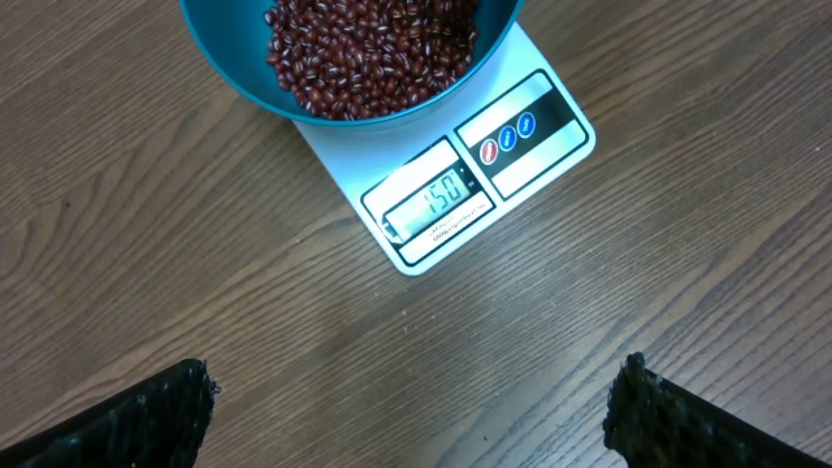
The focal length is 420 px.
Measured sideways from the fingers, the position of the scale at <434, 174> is 11 millimeters to the right.
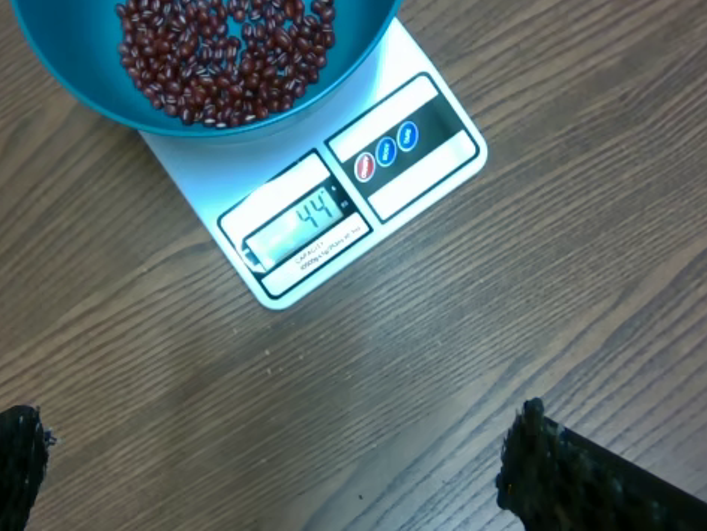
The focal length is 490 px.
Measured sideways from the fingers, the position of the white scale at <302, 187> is 11 millimeters to the right.
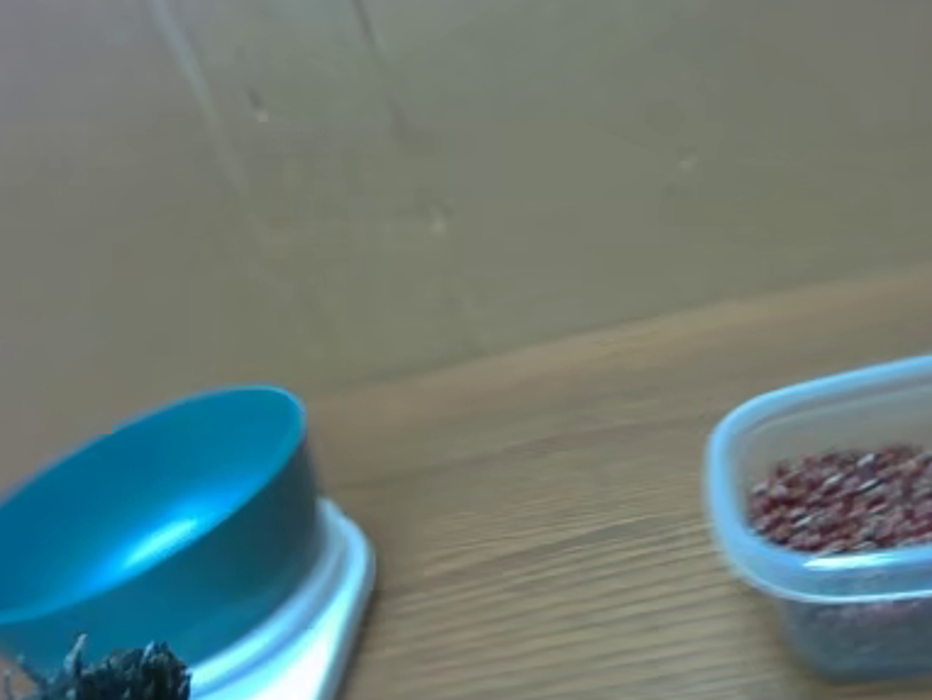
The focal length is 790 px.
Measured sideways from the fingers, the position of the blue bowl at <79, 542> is 259 millimeters to the left.
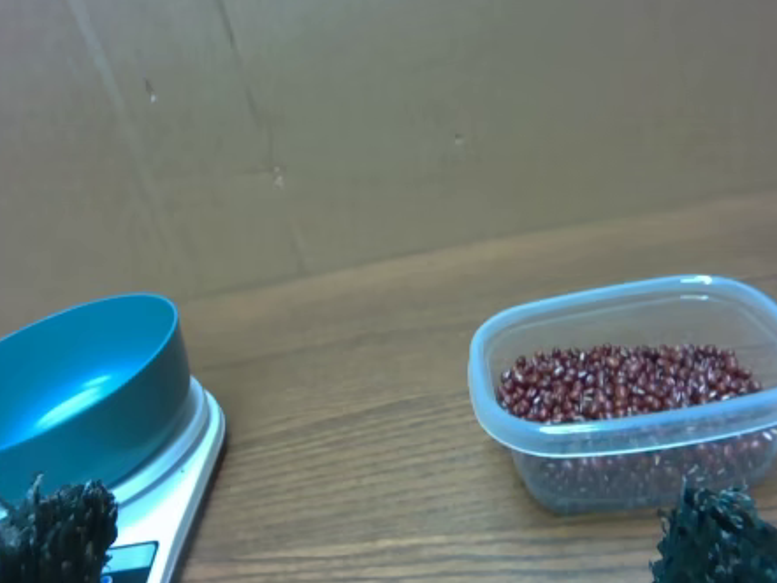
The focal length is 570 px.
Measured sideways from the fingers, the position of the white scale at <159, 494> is 144 millimeters to the left.
